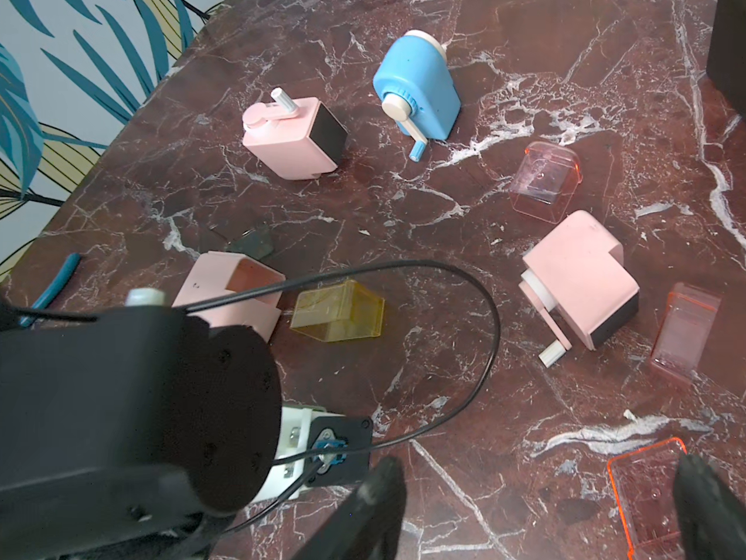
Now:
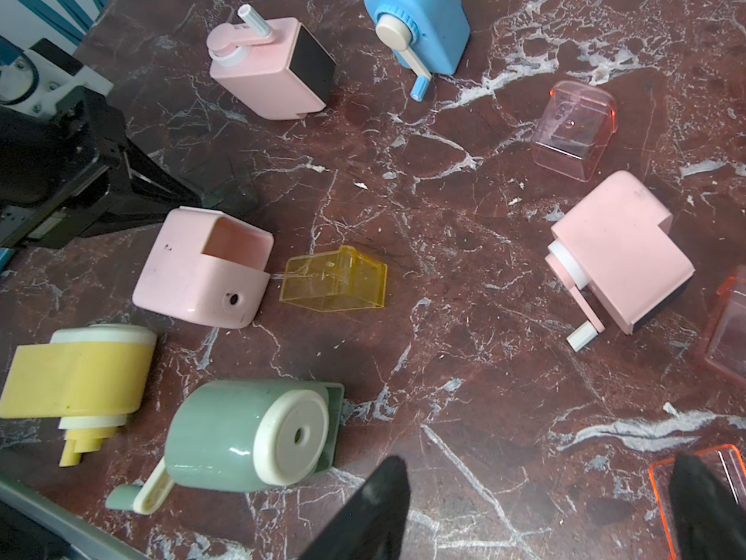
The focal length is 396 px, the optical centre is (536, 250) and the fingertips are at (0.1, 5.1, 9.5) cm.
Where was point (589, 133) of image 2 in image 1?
[557, 183]
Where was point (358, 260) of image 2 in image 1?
[359, 293]
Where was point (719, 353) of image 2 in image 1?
[670, 364]
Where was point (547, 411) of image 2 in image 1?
[522, 422]
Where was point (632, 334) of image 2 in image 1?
[595, 350]
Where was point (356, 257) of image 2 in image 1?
[357, 291]
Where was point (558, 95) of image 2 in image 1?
[532, 153]
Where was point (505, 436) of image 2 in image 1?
[485, 446]
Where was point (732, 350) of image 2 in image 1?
[680, 360]
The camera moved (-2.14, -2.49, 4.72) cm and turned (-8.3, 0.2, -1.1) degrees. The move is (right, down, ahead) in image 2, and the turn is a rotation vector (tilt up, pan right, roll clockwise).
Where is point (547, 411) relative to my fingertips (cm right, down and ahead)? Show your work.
In image 1: (522, 422)
Lens distortion: small
With the camera's turn undone = (522, 422) rotated by (8.3, -0.2, 1.1) degrees = (519, 357)
Parallax in y = 357 − 411 = -54 px
Pixels from centre = 357 − 250 = 107 px
Depth = (focal length × move down − pixels from centre × move ahead) ÷ parallax = (396 × (-2.49) − 107 × 4.72) ÷ (-54) = (-986.04 − 505.04) ÷ (-54) = -1491.08 ÷ (-54) = 27.6 cm
Right of the camera ≈ 0.7 cm
Down from the camera ≈ 10.5 cm
Offset = (right, down, depth) − fingertips = (0.7, 10.5, 27.6) − (0.1, 5.1, 9.5) = (0.6, 5.4, 18.1) cm
Between the fingers? no
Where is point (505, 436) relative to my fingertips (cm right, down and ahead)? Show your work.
In image 1: (485, 446)
Lens distortion: small
With the camera's turn undone = (485, 446) rotated by (8.3, -0.2, 1.1) degrees = (484, 378)
Parallax in y = 378 − 436 = -58 px
Pixels from centre = 378 − 250 = 128 px
Depth = (focal length × move down − pixels from centre × move ahead) ÷ parallax = (396 × (-2.49) − 128 × 4.72) ÷ (-58) = (-986.04 − 604.16) ÷ (-58) = -1590.2 ÷ (-58) = 27.4 cm
Right of the camera ≈ -2.1 cm
Down from the camera ≈ 12.1 cm
Offset = (right, down, depth) − fingertips = (-2.1, 12.1, 27.4) − (0.1, 5.1, 9.5) = (-2.2, 7.0, 17.9) cm
Between the fingers? no
